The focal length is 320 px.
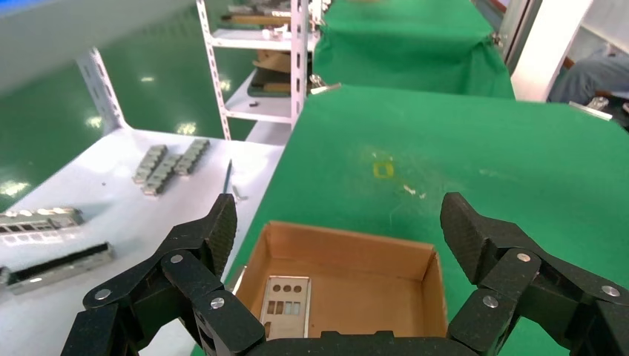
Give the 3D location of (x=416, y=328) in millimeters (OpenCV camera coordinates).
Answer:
(96, 140, 306)

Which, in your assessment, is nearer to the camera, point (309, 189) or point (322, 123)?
point (309, 189)

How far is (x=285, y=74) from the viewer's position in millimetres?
1759

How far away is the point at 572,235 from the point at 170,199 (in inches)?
24.88

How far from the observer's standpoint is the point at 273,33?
1356mm

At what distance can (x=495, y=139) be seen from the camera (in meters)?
0.565

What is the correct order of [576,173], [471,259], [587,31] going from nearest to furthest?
[471,259]
[576,173]
[587,31]

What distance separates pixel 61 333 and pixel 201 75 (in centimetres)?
221.5

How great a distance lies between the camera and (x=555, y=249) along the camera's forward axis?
1.270 feet

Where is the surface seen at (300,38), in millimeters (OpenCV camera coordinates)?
(-26, -260, 581)

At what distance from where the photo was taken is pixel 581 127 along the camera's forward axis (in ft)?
1.964

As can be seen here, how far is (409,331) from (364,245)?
0.296ft

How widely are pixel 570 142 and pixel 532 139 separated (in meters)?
0.065

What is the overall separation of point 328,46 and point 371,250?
0.965 m

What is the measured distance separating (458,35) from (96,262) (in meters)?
1.156

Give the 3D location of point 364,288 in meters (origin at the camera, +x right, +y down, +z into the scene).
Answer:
(0.051, 0.112, 0.336)

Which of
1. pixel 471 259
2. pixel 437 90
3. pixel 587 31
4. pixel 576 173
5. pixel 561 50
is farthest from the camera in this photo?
pixel 587 31

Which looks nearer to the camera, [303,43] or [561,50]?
[303,43]

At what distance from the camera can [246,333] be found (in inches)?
3.03

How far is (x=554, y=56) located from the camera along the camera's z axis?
1.509 metres

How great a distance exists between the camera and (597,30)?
265.4cm

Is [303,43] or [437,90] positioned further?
[437,90]

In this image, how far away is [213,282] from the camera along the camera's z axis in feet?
0.310
